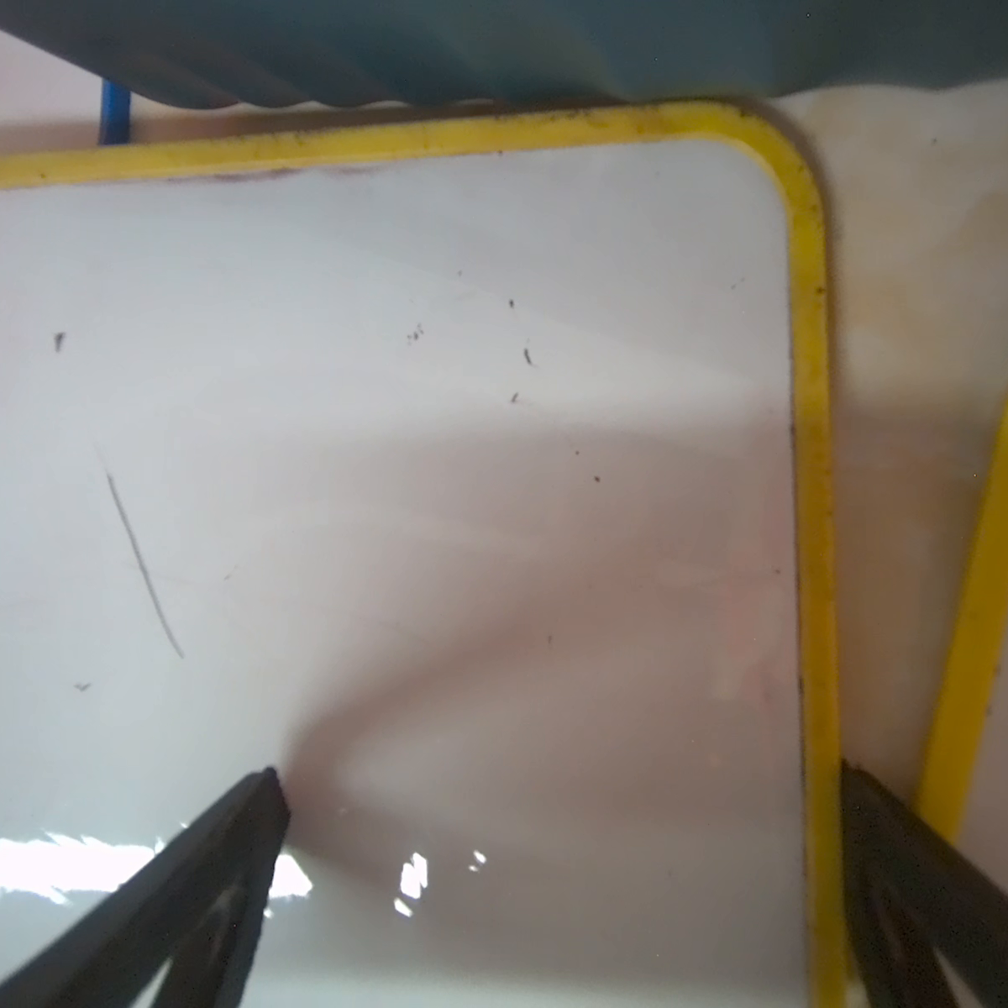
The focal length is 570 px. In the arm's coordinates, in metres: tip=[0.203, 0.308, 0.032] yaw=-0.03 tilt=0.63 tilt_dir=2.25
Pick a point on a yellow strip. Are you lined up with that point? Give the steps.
Yellow strip: pixel (686, 120)
Where the gripper would land if lowered straight down: (556, 802)
Offset right in the picture ≈ 0.022 m
Offset up in the picture ≈ 0.105 m
Picture right, in the arm's axes = (cos(yaw), sin(yaw)) = (cos(-0.03), sin(-0.03)) = (1.000, -0.030)
Picture up, in the arm's axes = (-sin(yaw), cos(yaw)) = (0.030, 1.000)
Move = offset right * picture right + offset up * picture up = 0.022 * (1.000, -0.030) + 0.105 * (0.030, 1.000) = (0.025, 0.104) m
Goal = tip + move = (0.203, 0.308) + (0.025, 0.104) = (0.228, 0.412) m
Distance to move = sqrt(0.025^2 + 0.104^2) = 0.107 m
Lined up (within 0.02 m)? 0.107 >= 0.02, so no
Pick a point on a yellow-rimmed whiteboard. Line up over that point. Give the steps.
Yellow-rimmed whiteboard: pixel (233, 464)
Where the gripper would land if lowered straight down: (556, 802)
Offset right in the picture ≈ -0.050 m
Offset up in the picture ≈ 0.055 m
Picture right, in the arm's axes = (cos(yaw), sin(yaw)) = (cos(-0.03), sin(-0.03)) = (1.000, -0.030)
Picture up, in the arm's axes = (-sin(yaw), cos(yaw)) = (0.030, 1.000)
Move = offset right * picture right + offset up * picture up = -0.050 * (1.000, -0.030) + 0.055 * (0.030, 1.000) = (-0.048, 0.057) m
Goal = tip + move = (0.203, 0.308) + (-0.048, 0.057) = (0.155, 0.365) m
Distance to move = sqrt((-0.048)^2 + 0.057^2) = 0.075 m
Already lined up (within 0.02 m)? 0.075 >= 0.02, so no
